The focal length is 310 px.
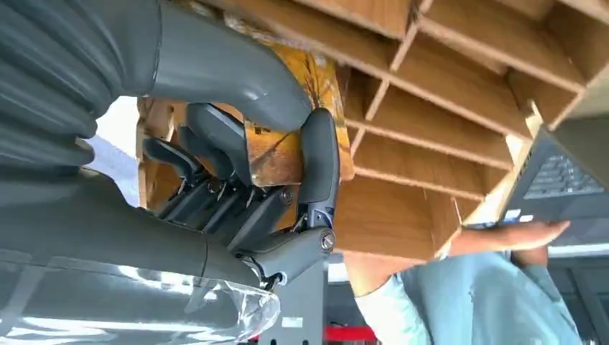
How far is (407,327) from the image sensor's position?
537mm

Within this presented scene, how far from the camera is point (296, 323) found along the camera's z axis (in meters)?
0.940

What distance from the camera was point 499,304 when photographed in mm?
613

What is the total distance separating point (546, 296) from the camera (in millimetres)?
651

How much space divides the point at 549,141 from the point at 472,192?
0.178 m

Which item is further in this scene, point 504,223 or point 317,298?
point 317,298

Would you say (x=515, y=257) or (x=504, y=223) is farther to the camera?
(x=515, y=257)

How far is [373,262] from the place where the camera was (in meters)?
0.479

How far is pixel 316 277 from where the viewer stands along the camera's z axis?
39.76 inches

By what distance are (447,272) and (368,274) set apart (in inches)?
9.91

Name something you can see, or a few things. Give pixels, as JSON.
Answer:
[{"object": "yellow-orange card", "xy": [287, 147]}]

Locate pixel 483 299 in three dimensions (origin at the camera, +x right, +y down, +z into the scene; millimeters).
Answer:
(359, 251, 619)

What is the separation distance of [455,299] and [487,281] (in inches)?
3.54

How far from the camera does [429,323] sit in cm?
58.8

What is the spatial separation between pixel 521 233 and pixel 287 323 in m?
0.704

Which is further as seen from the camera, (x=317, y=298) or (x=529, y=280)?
(x=317, y=298)

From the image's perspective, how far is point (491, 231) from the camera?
0.493 meters

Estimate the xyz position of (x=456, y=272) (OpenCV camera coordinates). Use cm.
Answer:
(31.5, 20.4, 64.3)
